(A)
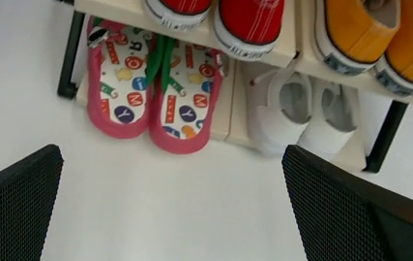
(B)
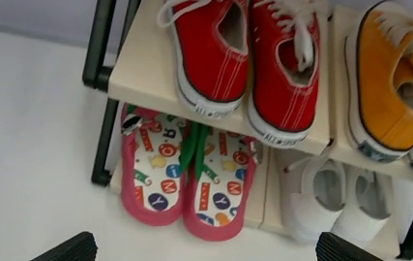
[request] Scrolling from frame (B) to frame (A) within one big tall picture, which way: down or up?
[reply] down
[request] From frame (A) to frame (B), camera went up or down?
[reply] up
